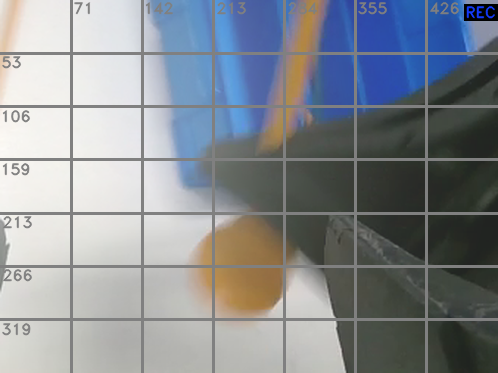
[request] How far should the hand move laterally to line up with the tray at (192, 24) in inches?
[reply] Right: 0.4 inches.
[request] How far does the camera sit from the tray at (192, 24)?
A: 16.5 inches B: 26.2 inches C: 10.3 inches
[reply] A
